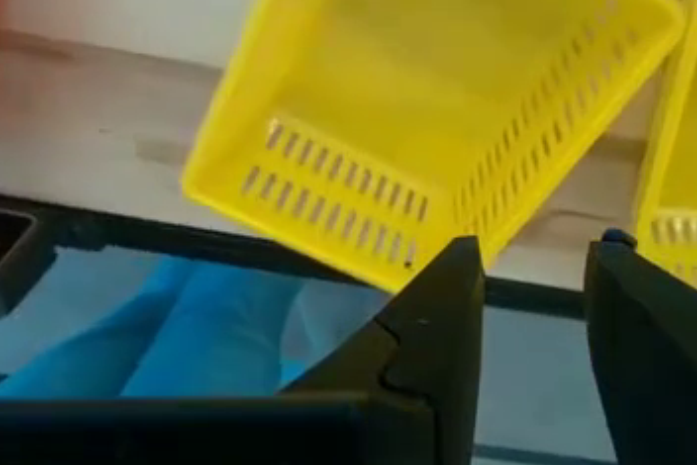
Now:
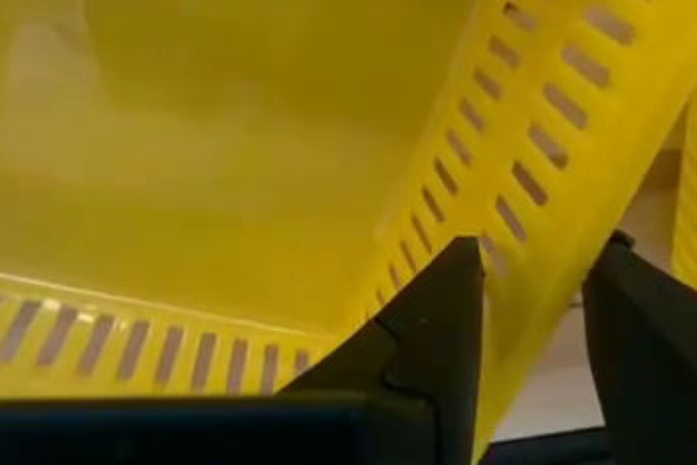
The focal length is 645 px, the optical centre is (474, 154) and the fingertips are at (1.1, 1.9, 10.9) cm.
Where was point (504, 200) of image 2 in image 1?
[534, 150]
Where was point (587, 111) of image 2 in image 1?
[572, 119]
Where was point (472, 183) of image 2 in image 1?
[525, 134]
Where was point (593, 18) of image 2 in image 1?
[587, 78]
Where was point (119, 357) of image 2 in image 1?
[344, 178]
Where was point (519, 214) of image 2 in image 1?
[539, 158]
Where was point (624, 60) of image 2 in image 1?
[592, 99]
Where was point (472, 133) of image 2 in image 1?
[531, 110]
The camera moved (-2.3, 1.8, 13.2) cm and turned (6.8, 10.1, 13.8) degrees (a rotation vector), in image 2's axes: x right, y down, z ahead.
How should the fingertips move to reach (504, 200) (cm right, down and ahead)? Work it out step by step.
Same point in image 1: (534, 150)
Lens distortion: small
With the camera's turn undone = (534, 150) rotated by (-6.8, -10.1, -13.8) degrees = (428, 226)
Parallax in x = 428 - 504 = -76 px
Pixels from centre = 428 - 474 = -46 px
Depth = (focal length × move right - pixels from centre × move ahead) / parallax = (645 × (-2.3) - (-46) × 13.2) / (-76) = (-1483.5 - (-607.2)) / (-76) = -876.3 / (-76) = 11.5 cm
Right of the camera = (x - centre x) × depth / focal length = (504 - 474) × 11.5 / 645 = 0.5 cm
Down from the camera = (y - centre y) × depth / focal length = (200 - 154) × 11.5 / 645 = 0.8 cm
From the fingertips = (right, down, depth) - fingertips = (0.5, 0.8, 11.5) - (1.1, 1.9, 10.9) = (-0.6, -1.1, 0.6) cm
Is that point where the fingertips would close? maybe
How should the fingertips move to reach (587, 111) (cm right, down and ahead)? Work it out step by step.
Same point in image 1: (572, 119)
Lens distortion: small
With the camera's turn undone = (572, 119) rotated by (-6.8, -10.1, -13.8) degrees = (457, 187)
Parallax in x = 457 - 587 = -130 px
Pixels from centre = 457 - 474 = -17 px
Depth = (focal length × move right - pixels from centre × move ahead) / parallax = (645 × (-2.3) - (-17) × 13.2) / (-130) = (-1483.5 - (-224.4)) / (-130) = -1259.1 / (-130) = 9.7 cm
Right of the camera = (x - centre x) × depth / focal length = (587 - 474) × 9.7 / 645 = 1.7 cm
Down from the camera = (y - centre y) × depth / focal length = (111 - 154) × 9.7 / 645 = -0.6 cm
From the fingertips = (right, down, depth) - fingertips = (1.7, -0.6, 9.7) - (1.1, 1.9, 10.9) = (0.6, -2.5, -1.2) cm
Is that point where the fingertips would close? no
